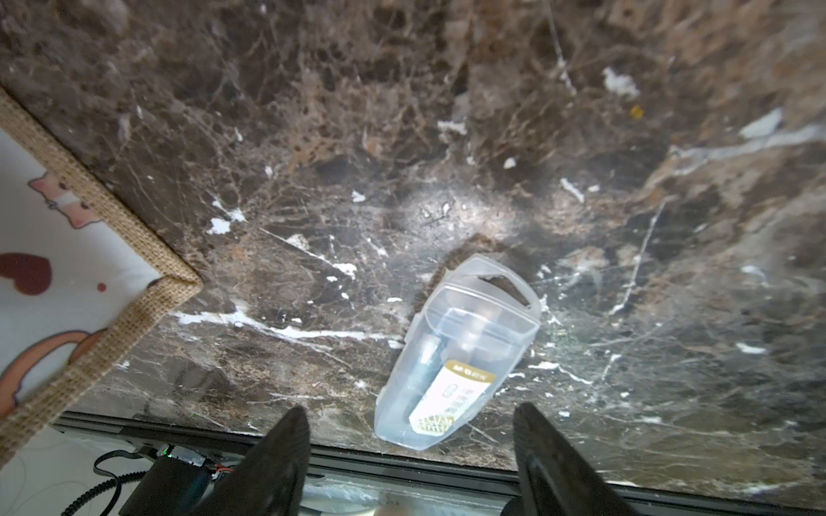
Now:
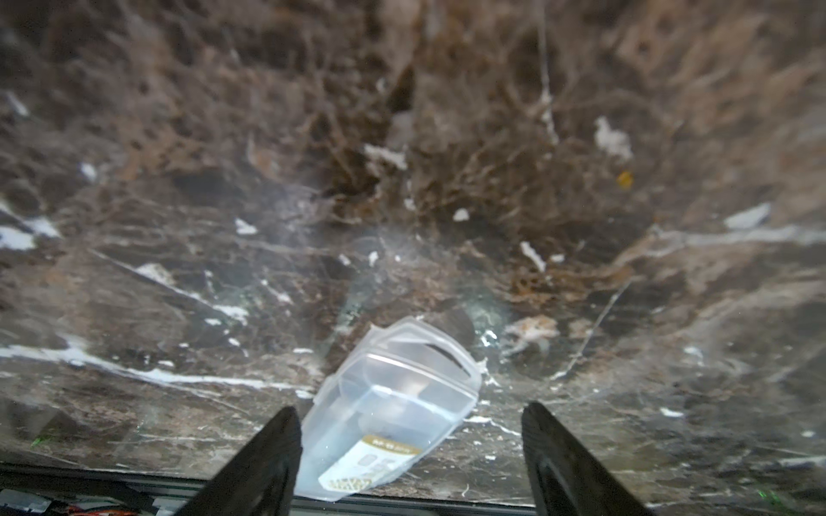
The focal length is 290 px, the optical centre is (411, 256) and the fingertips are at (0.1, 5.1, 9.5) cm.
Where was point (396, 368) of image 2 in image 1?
[470, 298]
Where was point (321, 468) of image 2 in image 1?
[411, 405]
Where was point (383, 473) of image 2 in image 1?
[463, 407]
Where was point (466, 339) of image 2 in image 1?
[525, 275]
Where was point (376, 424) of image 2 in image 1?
[455, 354]
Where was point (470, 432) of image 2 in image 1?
[540, 382]
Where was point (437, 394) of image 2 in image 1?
[504, 318]
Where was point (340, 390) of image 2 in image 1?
[426, 321]
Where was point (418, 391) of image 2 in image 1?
[489, 318]
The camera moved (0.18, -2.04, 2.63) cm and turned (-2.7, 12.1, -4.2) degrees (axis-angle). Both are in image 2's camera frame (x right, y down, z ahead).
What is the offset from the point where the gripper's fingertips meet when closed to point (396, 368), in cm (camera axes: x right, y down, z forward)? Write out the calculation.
Match in image 1: (470, 298)
Lens distortion: small
With the camera's turn undone = (470, 298) rotated by (2.7, -12.1, 4.2) degrees = (405, 285)
Parallax in y = 285 - 368 = -83 px
Pixels from centre = 285 - 256 = 29 px
Depth = (focal length × move down - pixels from centre × move ahead) / parallax = (290 × (-2.04) - 29 × 2.63) / (-83) = (-591.6 - 76.27) / (-83) = -667.87 / (-83) = 8.0 cm
Right of the camera ≈ -0.4 cm
Down from the camera ≈ 2.9 cm
From the fingertips = (right, down, depth) - fingertips = (-0.4, 2.9, 8.0) - (0.1, 5.1, 9.5) = (-0.5, -2.2, -1.5) cm
Between the fingers? no
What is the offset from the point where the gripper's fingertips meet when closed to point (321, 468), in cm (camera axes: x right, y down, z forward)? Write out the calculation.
Match in image 1: (411, 405)
Lens distortion: small
With the camera's turn undone = (411, 405) rotated by (2.7, -12.1, 4.2) degrees = (339, 389)
Parallax in y = 389 - 468 = -79 px
Pixels from centre = 389 - 256 = 133 px
Depth = (focal length × move down - pixels from centre × move ahead) / parallax = (290 × (-2.04) - 133 × 2.63) / (-79) = (-591.6 - 349.79) / (-79) = -941.39 / (-79) = 11.9 cm
Right of the camera ≈ -3.7 cm
Down from the camera ≈ 8.2 cm
From the fingertips = (right, down, depth) - fingertips = (-3.7, 8.2, 11.9) - (0.1, 5.1, 9.5) = (-3.8, 3.1, 2.4) cm
Between the fingers? no
